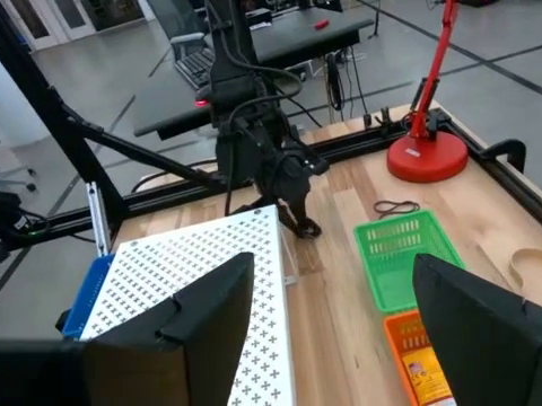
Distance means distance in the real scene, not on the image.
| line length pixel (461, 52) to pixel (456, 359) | 392 centimeters |
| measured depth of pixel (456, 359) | 8 centimeters |
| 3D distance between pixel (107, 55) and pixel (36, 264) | 375 centimeters |
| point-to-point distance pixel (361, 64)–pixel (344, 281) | 359 centimeters |
